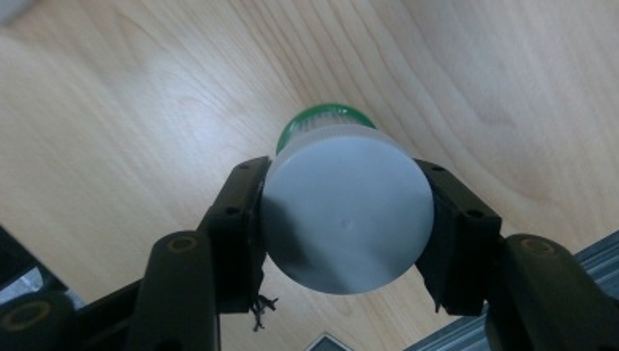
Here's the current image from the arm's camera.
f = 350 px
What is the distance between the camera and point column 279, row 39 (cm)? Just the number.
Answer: 16.3
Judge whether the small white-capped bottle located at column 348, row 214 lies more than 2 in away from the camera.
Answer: Yep.
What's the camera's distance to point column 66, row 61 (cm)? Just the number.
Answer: 16.2
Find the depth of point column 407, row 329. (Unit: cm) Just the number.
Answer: 21.8
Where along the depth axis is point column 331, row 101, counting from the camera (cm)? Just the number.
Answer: 17.3
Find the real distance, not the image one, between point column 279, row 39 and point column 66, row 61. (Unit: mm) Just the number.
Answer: 103
